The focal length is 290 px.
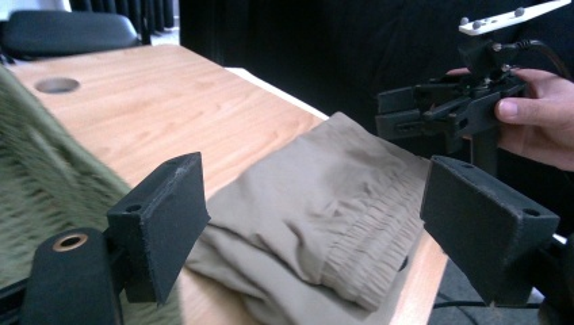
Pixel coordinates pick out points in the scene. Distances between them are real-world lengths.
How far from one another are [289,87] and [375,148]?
1.15 metres

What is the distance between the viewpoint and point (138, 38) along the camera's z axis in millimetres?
1034

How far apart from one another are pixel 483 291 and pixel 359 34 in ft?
3.97

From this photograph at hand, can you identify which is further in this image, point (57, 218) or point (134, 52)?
point (134, 52)

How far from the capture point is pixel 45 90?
0.41 meters

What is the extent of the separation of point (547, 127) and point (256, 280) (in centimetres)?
27.8

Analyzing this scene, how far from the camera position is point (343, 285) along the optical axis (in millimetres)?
213

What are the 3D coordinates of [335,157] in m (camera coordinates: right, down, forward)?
(0.059, -0.006, 0.364)

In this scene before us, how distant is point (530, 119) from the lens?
249 millimetres

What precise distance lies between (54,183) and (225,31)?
140.3cm

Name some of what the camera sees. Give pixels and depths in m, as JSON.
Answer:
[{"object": "gathered waistband", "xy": [368, 234], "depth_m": 0.247}]

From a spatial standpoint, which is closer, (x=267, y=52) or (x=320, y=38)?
(x=320, y=38)

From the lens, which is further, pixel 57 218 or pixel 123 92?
pixel 123 92

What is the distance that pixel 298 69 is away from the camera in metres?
1.38

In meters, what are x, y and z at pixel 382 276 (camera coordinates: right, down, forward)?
(0.069, 0.082, 0.212)

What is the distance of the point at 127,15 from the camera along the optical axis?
1971 mm

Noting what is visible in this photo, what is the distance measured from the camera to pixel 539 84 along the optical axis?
25.5cm

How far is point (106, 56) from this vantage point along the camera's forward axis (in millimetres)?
499
